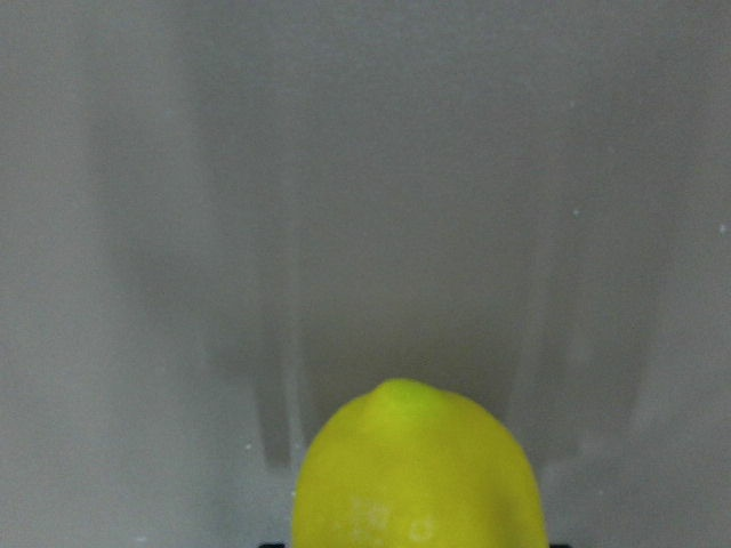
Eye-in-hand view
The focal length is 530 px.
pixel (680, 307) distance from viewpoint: 5.6 in.
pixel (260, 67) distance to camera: 4.9 in.
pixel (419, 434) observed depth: 4.5 in.
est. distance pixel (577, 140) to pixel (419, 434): 3.1 in.
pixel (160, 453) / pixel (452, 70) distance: 5.4 in.
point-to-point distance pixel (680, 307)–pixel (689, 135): 1.8 in.
